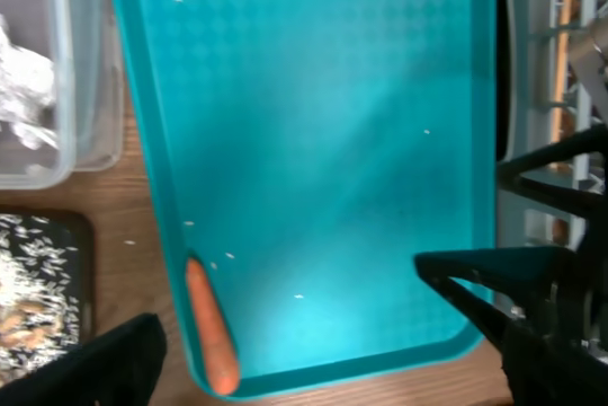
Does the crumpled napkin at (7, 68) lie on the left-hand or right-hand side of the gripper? Should be left.
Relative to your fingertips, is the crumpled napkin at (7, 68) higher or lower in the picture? In the picture, the crumpled napkin at (7, 68) appears higher than the fingertips.
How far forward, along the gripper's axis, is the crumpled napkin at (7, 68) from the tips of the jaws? I'd say 7.7 inches.
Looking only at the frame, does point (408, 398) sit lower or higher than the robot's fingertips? In the frame, point (408, 398) appears lower than the robot's fingertips.
